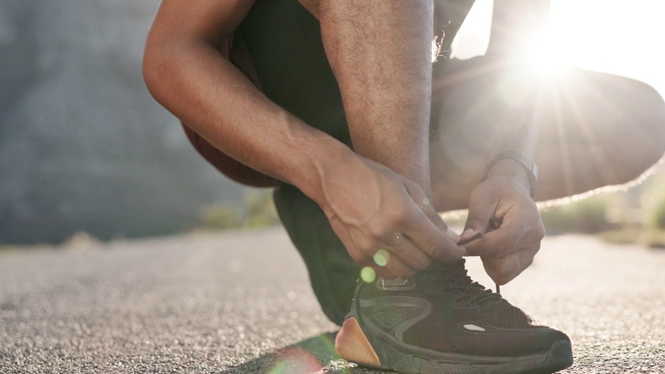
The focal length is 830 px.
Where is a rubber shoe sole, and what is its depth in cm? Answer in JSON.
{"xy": [441, 362], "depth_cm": 97.9}
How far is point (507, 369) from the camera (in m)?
0.954
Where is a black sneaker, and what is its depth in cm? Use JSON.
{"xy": [448, 330], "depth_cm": 99.9}
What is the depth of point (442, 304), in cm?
102.3
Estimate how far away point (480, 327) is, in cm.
99.2
